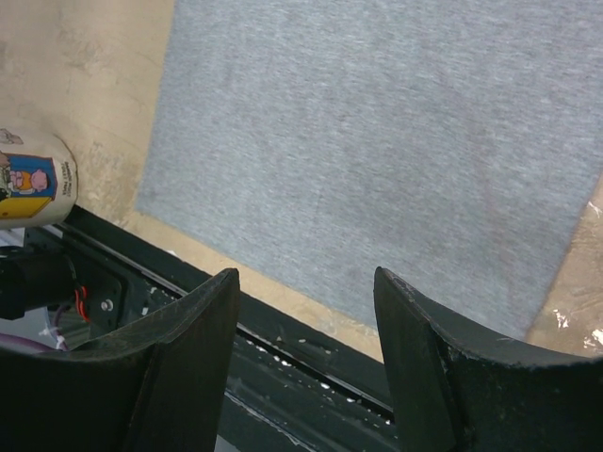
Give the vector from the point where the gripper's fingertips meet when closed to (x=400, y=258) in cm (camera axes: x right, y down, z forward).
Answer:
(7.0, 0.2, 12.6)

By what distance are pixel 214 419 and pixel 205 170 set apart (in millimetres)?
276

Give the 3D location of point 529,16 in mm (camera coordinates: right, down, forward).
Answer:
(135, -132, 225)

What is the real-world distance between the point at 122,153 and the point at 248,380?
276 mm

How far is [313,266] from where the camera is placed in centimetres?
30.9

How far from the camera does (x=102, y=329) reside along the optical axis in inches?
16.99

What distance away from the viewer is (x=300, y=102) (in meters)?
0.300

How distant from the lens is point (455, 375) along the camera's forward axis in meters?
0.067

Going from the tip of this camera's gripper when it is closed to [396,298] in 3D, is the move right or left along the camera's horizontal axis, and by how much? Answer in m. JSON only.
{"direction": "right", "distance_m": 0.027}

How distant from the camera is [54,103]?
0.454 metres

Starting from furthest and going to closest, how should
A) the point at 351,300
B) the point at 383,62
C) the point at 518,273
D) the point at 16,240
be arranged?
the point at 16,240
the point at 351,300
the point at 383,62
the point at 518,273

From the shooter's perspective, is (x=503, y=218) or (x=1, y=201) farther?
(x=1, y=201)

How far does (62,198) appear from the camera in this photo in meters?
0.433

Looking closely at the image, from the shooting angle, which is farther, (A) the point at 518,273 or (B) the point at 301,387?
(B) the point at 301,387

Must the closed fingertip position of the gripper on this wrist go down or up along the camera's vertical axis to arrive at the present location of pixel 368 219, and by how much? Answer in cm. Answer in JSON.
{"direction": "up", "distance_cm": 2.7}

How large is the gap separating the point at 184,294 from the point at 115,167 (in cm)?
16.5

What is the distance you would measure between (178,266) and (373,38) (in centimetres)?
28.0

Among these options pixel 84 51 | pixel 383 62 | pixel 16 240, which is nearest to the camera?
pixel 383 62

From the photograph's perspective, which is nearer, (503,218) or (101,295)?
(503,218)

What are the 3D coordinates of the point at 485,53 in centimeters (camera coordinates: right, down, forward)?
(11.4, -11.6, 23.8)

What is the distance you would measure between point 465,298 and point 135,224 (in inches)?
13.40

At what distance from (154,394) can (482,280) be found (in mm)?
235

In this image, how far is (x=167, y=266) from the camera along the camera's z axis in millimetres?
391

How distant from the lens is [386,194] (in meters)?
0.276

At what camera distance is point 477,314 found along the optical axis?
255 mm

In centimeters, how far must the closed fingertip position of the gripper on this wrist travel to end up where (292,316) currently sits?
18.6

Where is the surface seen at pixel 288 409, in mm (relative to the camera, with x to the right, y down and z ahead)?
(-18, 160, 332)
